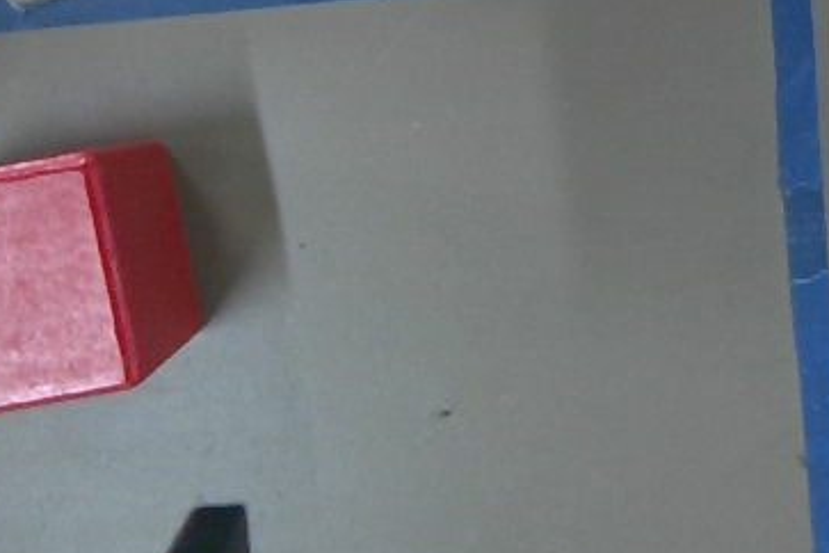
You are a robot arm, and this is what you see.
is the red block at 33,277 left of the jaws Yes.
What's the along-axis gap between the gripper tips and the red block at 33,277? Approximately 5.5 centimetres.
